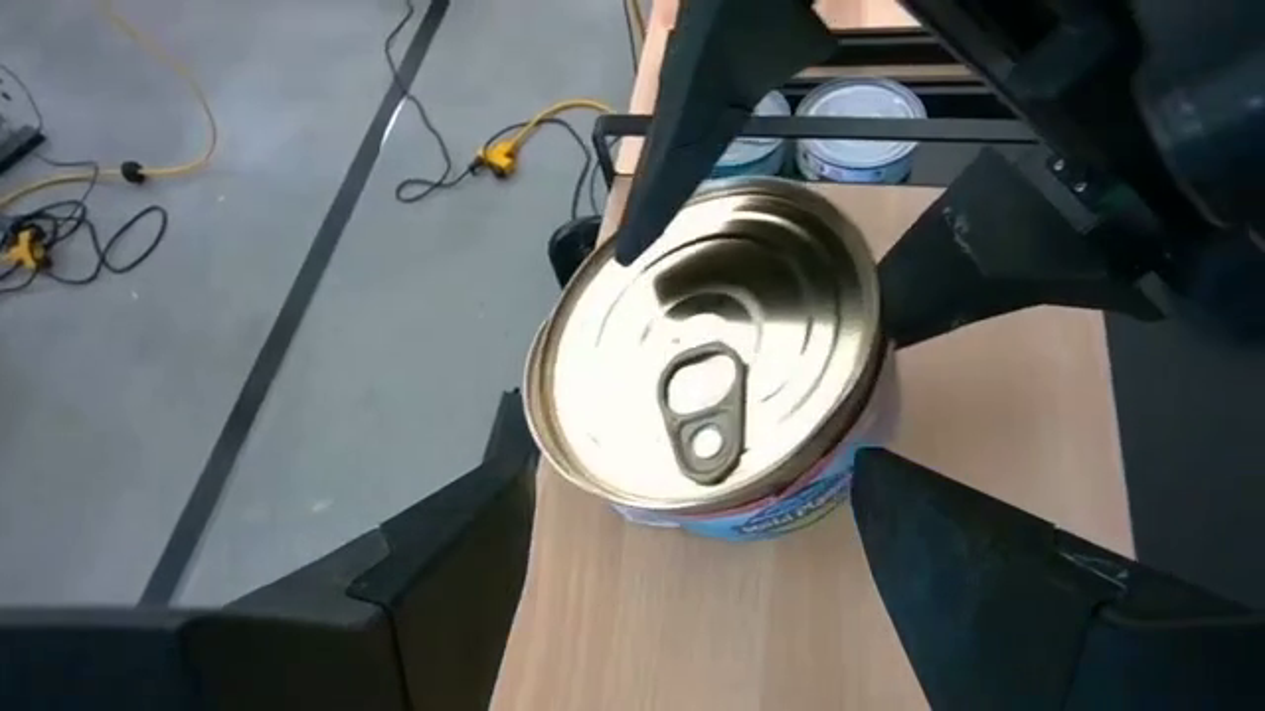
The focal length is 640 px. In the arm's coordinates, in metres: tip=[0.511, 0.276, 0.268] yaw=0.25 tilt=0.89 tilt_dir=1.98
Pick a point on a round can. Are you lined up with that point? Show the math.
Round can: pixel (702, 397)
Spot straight below the gripper: (711, 513)
Gap right in the image ≈ -0.001 m
Gap up in the image ≈ 0.026 m
Image right, in the arm's axes = (cos(yaw), sin(yaw)) = (cos(0.25), sin(0.25)) = (0.969, 0.247)
Image up, in the arm's axes = (-sin(yaw), cos(yaw)) = (-0.247, 0.969)
Move = gap right × image right + gap up × image up = -0.001 × (0.969, 0.247) + 0.026 × (-0.247, 0.969) = (-0.007, 0.025) m
New position = tip + move = (0.511, 0.276) + (-0.007, 0.025) = (0.504, 0.301) m
Length of the move = √((-0.007)² + 0.025²) = 0.026 m
Lined up (within 0.02 m)? 0.026 ≥ 0.02, so no
